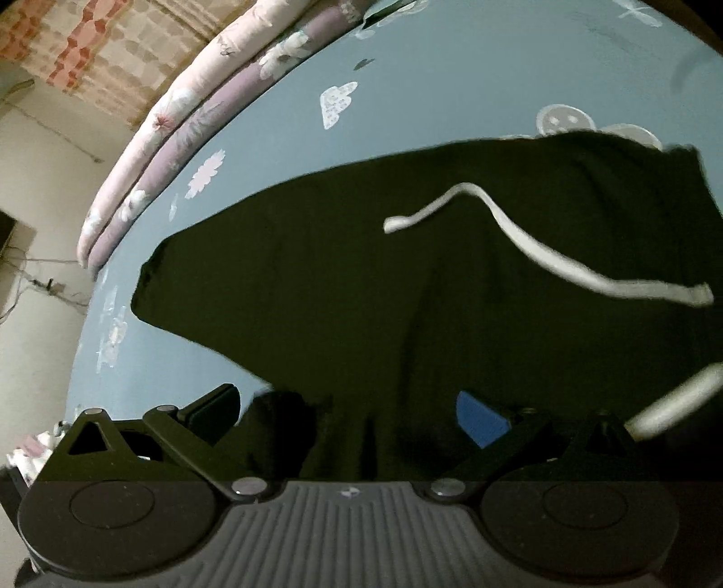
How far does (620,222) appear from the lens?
0.15 metres

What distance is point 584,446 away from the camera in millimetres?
65

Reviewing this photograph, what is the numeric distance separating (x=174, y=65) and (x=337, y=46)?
2.00 meters

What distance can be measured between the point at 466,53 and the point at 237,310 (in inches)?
17.44

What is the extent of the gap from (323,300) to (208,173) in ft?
1.85

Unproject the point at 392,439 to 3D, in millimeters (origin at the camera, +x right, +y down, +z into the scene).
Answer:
(26, 85, 208)

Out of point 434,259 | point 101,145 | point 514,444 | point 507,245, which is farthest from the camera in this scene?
point 101,145

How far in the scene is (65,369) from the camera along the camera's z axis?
55.79 inches

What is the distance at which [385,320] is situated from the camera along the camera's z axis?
9.85 inches

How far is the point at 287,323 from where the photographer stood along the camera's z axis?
1.032 feet

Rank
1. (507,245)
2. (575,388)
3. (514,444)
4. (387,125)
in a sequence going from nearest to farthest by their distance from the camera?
1. (514,444)
2. (575,388)
3. (507,245)
4. (387,125)

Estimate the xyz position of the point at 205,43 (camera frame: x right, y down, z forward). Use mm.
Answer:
(-982, -1795, 1573)

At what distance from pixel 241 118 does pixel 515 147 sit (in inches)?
29.13

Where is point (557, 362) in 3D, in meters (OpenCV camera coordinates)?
(0.111, 0.028, 0.155)

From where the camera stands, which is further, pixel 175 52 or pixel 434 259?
pixel 175 52

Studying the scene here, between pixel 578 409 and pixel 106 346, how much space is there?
99.6 centimetres

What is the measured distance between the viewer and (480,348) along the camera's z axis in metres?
0.19

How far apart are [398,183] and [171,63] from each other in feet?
8.21

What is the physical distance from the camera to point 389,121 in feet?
1.16

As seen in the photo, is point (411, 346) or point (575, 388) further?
point (411, 346)

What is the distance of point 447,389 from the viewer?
0.20 metres

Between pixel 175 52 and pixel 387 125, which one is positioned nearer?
pixel 387 125

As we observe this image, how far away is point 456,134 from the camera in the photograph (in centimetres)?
28.8
